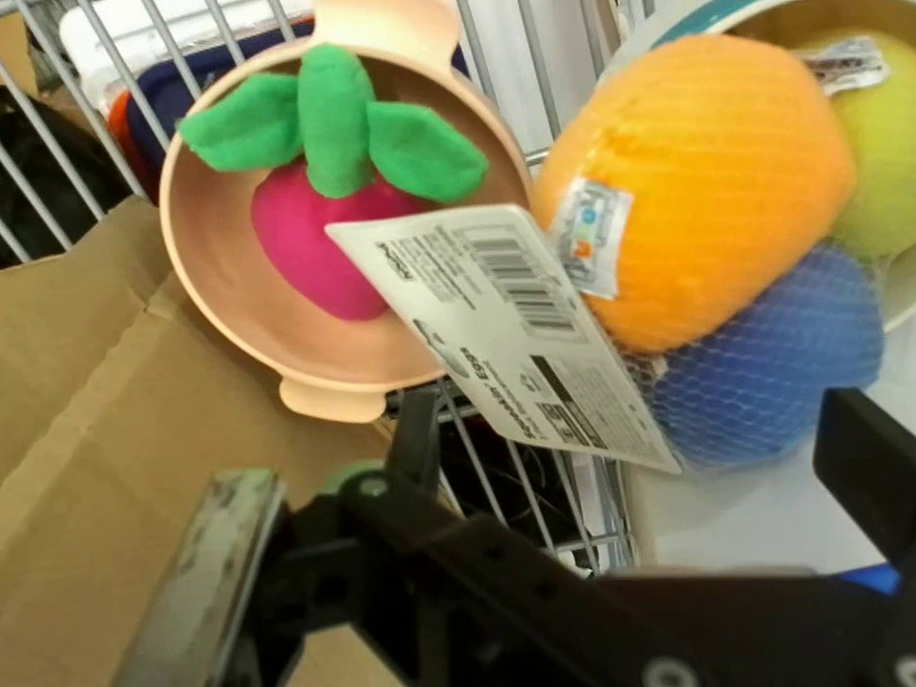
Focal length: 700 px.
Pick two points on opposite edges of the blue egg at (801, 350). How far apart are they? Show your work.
True span ~ 7.5 cm
Edges: (671, 444), (877, 297)
Span in the image = sqrt((877 - 671)**2 + (444 - 297)**2) = 253 px
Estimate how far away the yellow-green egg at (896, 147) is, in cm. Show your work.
True span ~ 6.7 cm
Edges: (895, 38), (898, 253)
Span in the image = sqrt((898 - 895)**2 + (253 - 38)**2) = 215 px
Distance = focal length * true span / span in the image = 700 * 6.7 / 215 = 21.8 cm
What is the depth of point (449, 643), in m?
0.09
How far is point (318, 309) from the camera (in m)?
0.26
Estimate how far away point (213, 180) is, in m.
0.23
